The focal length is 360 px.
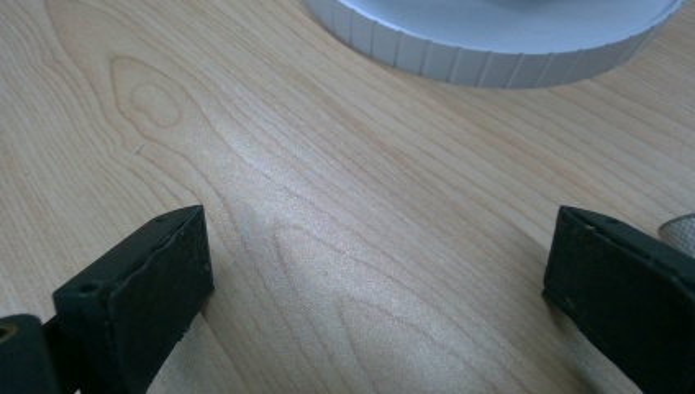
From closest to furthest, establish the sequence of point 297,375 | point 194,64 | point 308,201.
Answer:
1. point 297,375
2. point 308,201
3. point 194,64

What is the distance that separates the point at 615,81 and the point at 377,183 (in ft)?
0.32

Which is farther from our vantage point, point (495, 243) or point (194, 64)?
point (194, 64)

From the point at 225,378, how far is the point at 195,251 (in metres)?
0.03

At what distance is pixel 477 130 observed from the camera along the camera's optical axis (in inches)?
4.70

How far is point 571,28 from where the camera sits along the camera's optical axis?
0.400ft

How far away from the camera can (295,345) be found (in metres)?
0.09

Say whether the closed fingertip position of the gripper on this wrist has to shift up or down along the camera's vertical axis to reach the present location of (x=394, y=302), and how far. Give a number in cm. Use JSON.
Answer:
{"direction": "down", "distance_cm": 2.1}

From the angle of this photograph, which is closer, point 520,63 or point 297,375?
point 297,375

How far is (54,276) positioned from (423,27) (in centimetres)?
13.6

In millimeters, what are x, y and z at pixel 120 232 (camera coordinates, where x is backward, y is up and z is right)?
(-103, -10, -66)

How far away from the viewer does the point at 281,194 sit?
10.9 centimetres

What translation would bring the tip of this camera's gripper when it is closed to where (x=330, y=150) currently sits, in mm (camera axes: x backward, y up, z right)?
(-4, 22, -14)

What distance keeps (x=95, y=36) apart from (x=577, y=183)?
18.5cm

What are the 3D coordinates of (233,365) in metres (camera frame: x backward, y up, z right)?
(-0.087, -0.041, -0.028)

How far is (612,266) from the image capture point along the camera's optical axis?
0.220 ft

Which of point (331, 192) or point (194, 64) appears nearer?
point (331, 192)

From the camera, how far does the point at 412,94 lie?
12.7 cm

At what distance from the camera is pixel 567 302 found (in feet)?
0.27

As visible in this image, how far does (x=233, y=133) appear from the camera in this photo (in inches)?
4.70

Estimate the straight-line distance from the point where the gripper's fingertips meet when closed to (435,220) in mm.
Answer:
19

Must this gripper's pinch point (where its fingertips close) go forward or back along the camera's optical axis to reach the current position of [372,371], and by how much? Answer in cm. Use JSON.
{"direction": "back", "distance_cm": 2.6}

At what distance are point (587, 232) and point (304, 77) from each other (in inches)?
3.99

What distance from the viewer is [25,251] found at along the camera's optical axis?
0.10 m

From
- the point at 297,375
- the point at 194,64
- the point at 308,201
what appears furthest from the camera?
the point at 194,64

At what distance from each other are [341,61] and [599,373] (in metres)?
0.12

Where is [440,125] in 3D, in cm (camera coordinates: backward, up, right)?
(-12.1, 2.4, 3.2)
